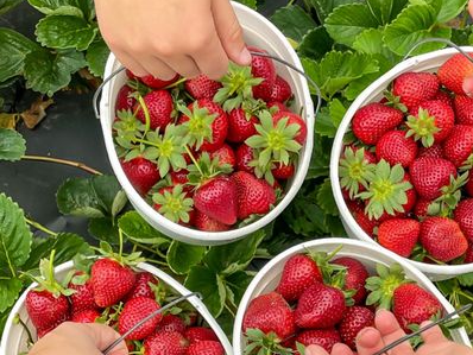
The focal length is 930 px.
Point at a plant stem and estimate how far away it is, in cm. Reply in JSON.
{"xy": [64, 163], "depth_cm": 98.8}
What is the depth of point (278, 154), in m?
0.768
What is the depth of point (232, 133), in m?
0.786
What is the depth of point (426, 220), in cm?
79.2
